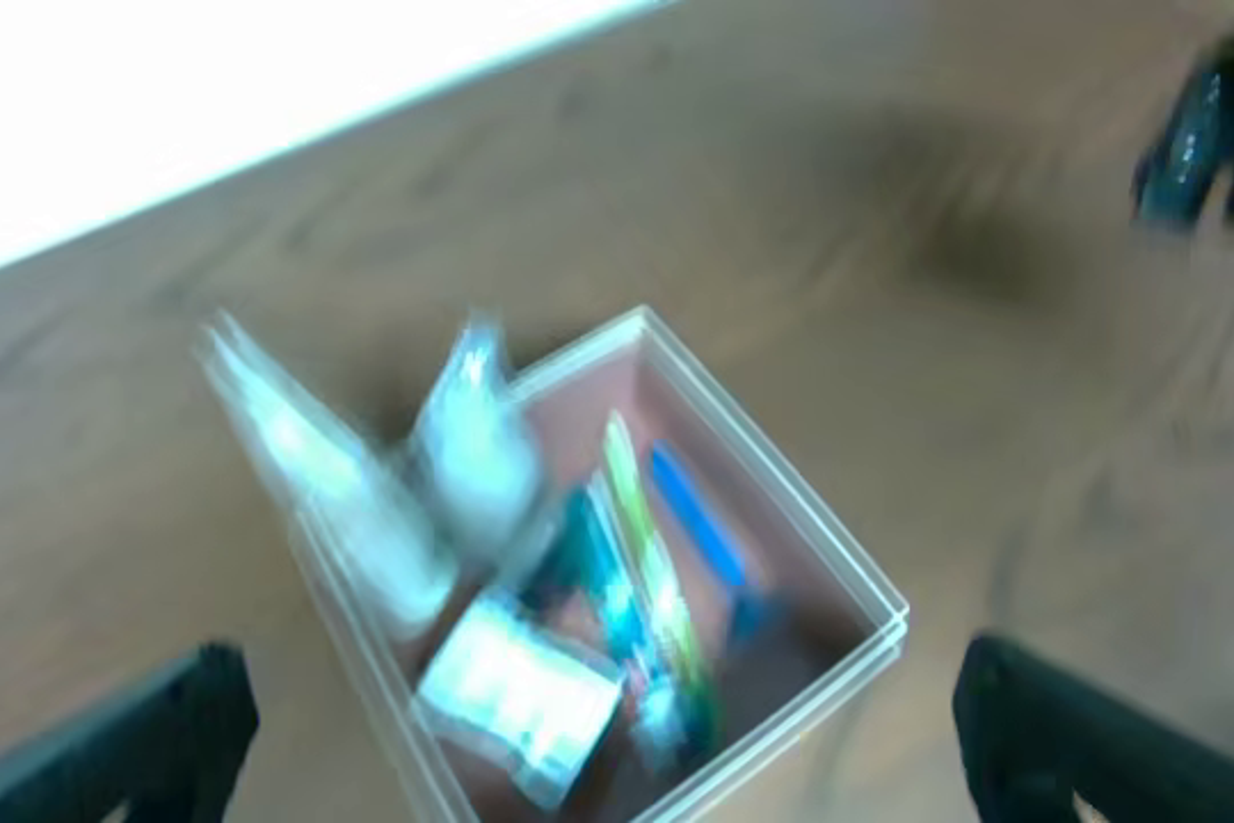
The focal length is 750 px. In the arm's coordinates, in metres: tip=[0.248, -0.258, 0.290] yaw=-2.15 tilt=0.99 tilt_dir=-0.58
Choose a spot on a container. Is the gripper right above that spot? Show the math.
Container: pixel (629, 369)
Going straight down, the gripper lands at: (581, 801)
Error right in the picture ~ 0.024 m
Error up in the picture ~ 0.209 m
Picture right, in the arm's axes = (cos(yaw), sin(yaw)) = (cos(-2.15), sin(-2.15)) = (-0.547, -0.837)
Picture up, in the arm's axes = (-sin(yaw), cos(yaw)) = (0.837, -0.547)
Move = error right * picture right + error up * picture up = 0.024 * (-0.547, -0.837) + 0.209 * (0.837, -0.547) = (0.162, -0.134) m
Goal = tip + move = (0.248, -0.258) + (0.162, -0.134) = (0.410, -0.392) m
Distance to move = sqrt(0.162**2 + (-0.134)**2) = 0.210 m
Lined up (within 0.02 m)? 0.210 >= 0.02, so no
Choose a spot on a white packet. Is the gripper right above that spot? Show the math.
White packet: pixel (339, 492)
Going straight down, the gripper lands at: (581, 801)
Error right in the picture ~ -0.091 m
Error up in the picture ~ 0.095 m
Picture right, in the arm's axes = (cos(yaw), sin(yaw)) = (cos(-2.15), sin(-2.15)) = (-0.547, -0.837)
Picture up, in the arm's axes = (-sin(yaw), cos(yaw)) = (0.837, -0.547)
Move = error right * picture right + error up * picture up = -0.091 * (-0.547, -0.837) + 0.095 * (0.837, -0.547) = (0.129, 0.024) m
Goal = tip + move = (0.248, -0.258) + (0.129, 0.024) = (0.377, -0.234) m
Distance to move = sqrt(0.129**2 + 0.024**2) = 0.131 m
Lined up (within 0.02 m)? 0.131 >= 0.02, so no
